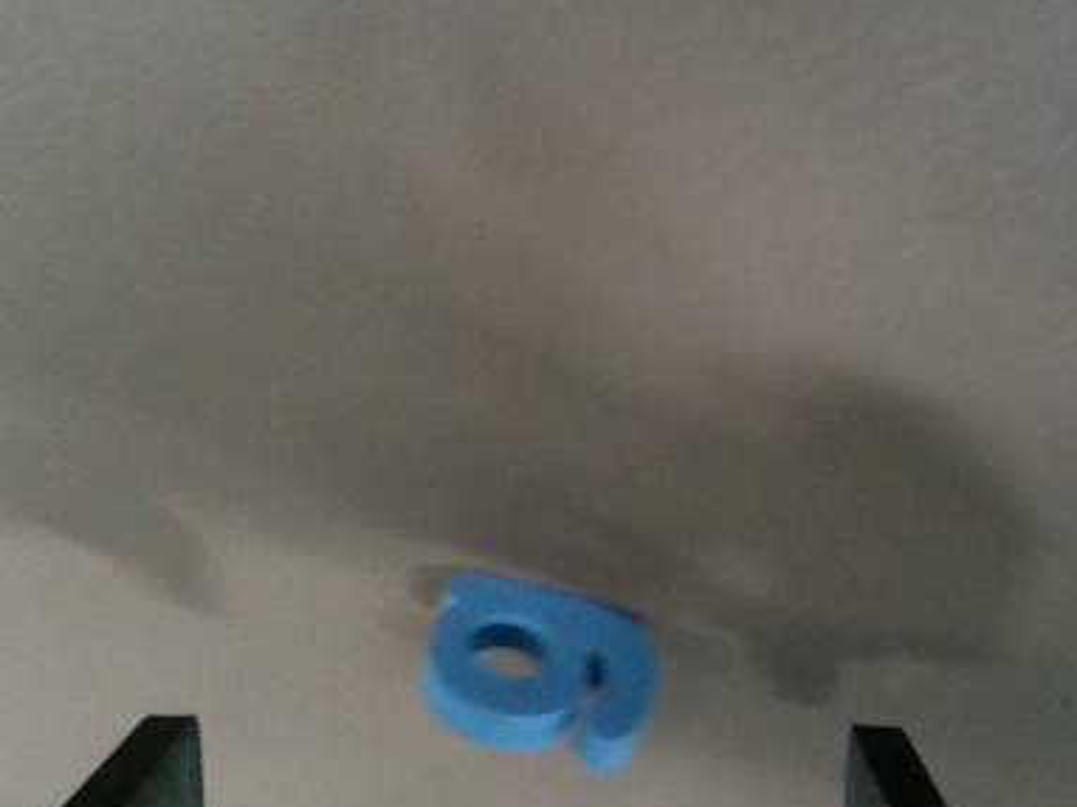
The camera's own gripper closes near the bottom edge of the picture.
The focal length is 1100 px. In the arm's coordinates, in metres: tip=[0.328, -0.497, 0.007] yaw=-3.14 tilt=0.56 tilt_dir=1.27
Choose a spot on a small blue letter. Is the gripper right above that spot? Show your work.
Small blue letter: at (590, 650)
Spot straight below the gripper: (550, 687)
Gap right in the image ≈ 0.009 m
Gap up in the image ≈ 0.021 m
Image right, in the arm's axes = (cos(yaw), sin(yaw)) = (cos(-3.14), sin(-3.14)) = (-1.000, -0.002)
Image up, in the arm's axes = (-sin(yaw), cos(yaw)) = (0.002, -1.000)
Move = gap right · image right + gap up · image up = 0.009 · (-1.000, -0.002) + 0.021 · (0.002, -1.000) = (-0.009, -0.021) m
Target = tip + move = (0.328, -0.497) + (-0.009, -0.021) = (0.319, -0.518) m
Distance to move = √((-0.009)² + (-0.021)²) = 0.023 m
Lined up (within 0.02 m)? 0.023 ≥ 0.02, so no
